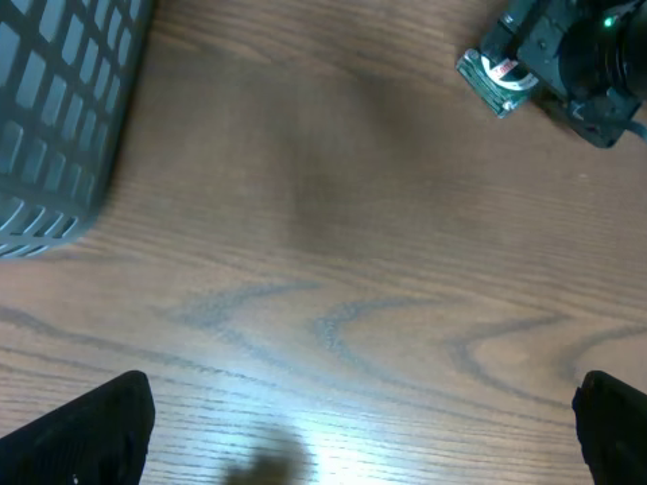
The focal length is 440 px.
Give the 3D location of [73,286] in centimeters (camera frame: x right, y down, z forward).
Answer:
(-19.2, 3.4, 35.4)

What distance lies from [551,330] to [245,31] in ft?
1.206

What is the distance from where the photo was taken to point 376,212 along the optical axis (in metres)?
0.366

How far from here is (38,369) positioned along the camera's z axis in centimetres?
34.5

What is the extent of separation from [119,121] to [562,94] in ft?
1.066

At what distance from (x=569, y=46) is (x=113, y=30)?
11.78 inches

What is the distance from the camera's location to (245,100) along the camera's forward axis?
37.6 centimetres

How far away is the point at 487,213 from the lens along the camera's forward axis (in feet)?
1.207

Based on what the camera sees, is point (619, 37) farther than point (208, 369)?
No

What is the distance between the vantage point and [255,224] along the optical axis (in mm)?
363

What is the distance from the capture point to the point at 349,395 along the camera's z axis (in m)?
0.346

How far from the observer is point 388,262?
0.361m

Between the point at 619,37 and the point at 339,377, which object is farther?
the point at 339,377

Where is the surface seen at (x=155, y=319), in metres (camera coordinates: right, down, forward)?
(-0.129, 0.060, 0.351)

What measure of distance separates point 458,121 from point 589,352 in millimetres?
229

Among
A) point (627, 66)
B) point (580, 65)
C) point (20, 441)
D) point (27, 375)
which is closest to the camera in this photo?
point (20, 441)

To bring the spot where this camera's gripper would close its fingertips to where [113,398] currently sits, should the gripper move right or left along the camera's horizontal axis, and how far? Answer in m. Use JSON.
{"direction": "left", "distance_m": 0.048}

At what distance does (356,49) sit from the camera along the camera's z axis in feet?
1.263

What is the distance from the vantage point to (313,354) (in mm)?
350

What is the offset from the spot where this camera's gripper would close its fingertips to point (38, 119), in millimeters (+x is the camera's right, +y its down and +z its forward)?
(-155, -98, 145)

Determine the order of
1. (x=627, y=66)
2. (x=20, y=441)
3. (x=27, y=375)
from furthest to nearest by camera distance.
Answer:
(x=27, y=375) → (x=627, y=66) → (x=20, y=441)

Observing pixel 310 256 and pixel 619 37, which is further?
pixel 310 256

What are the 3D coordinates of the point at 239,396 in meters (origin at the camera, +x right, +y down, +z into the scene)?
(-0.064, 0.120, 0.345)

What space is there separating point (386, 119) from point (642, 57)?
19.9 centimetres

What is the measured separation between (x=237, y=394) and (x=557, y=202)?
314 millimetres

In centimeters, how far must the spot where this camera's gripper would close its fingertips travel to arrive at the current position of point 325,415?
26.9

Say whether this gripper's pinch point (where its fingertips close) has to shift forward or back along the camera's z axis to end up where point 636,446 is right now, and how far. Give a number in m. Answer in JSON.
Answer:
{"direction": "back", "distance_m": 0.027}
